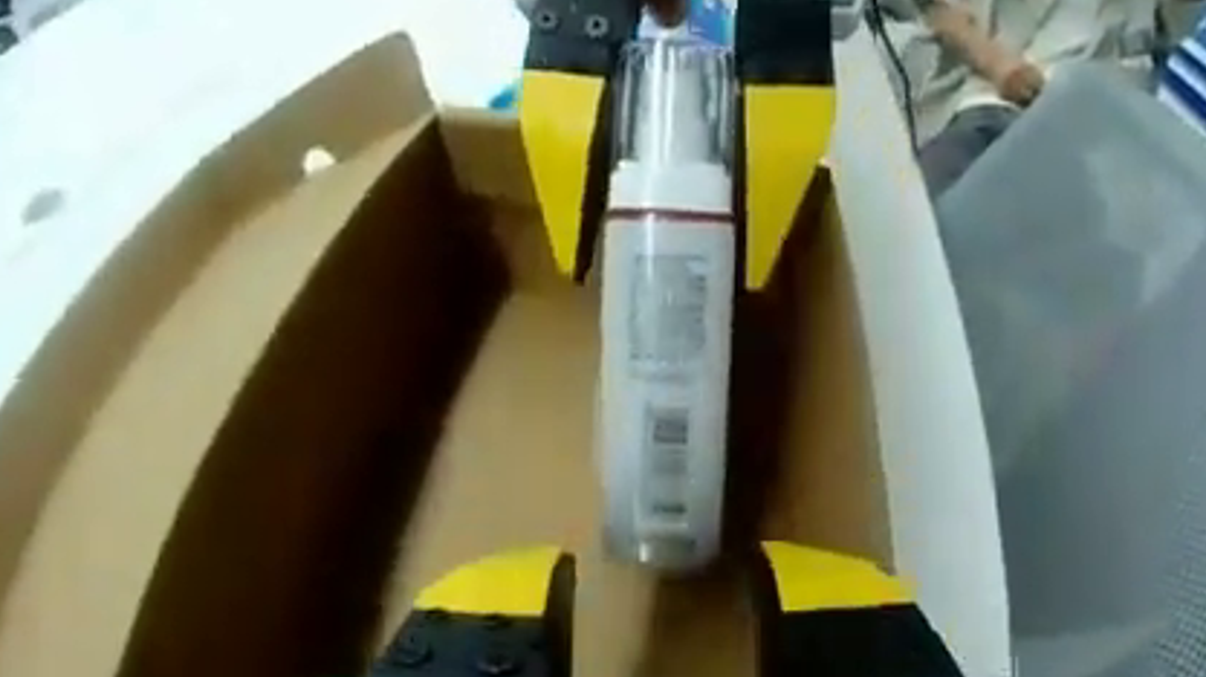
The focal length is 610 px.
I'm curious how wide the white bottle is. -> 2.7 centimetres
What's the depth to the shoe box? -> 12.0 centimetres
